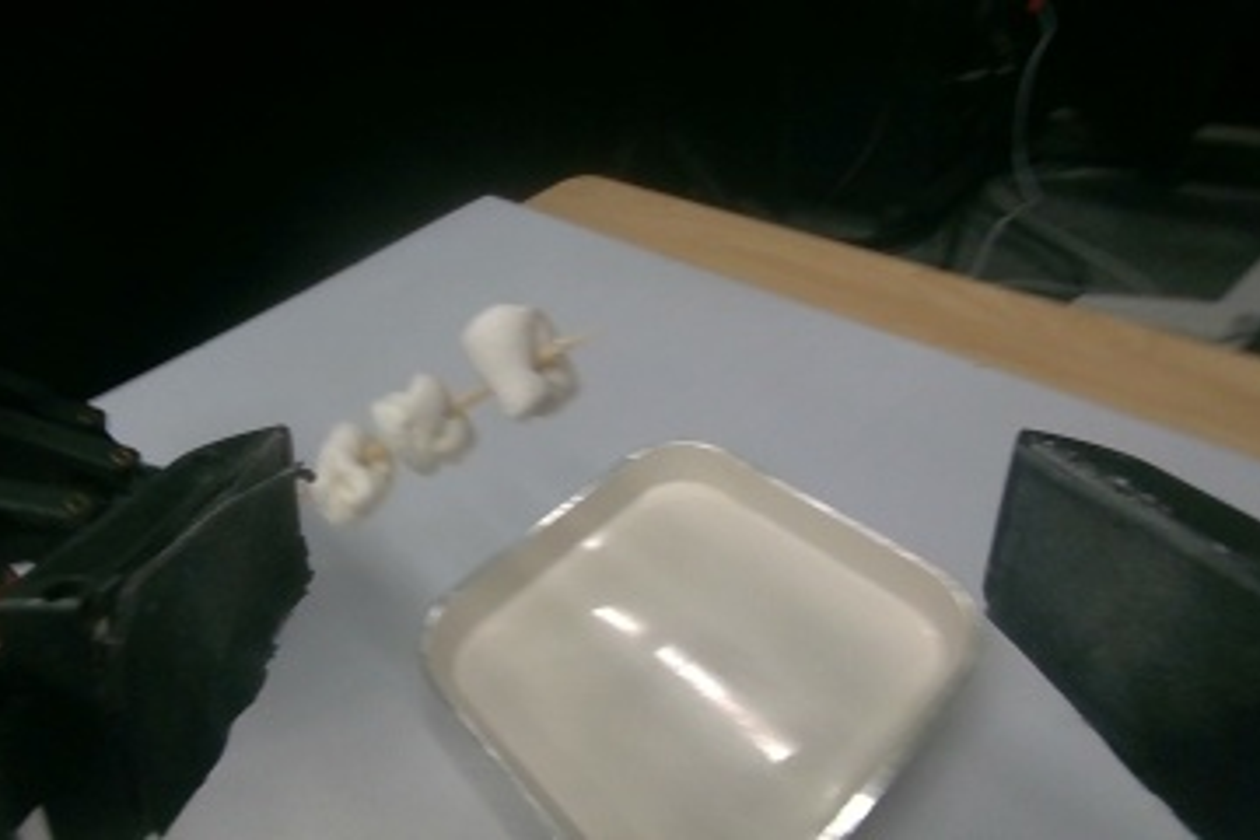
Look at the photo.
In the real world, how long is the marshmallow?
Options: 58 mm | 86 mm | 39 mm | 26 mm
26 mm
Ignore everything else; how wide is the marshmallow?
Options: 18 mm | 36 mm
18 mm
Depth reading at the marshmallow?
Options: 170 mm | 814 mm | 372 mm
170 mm
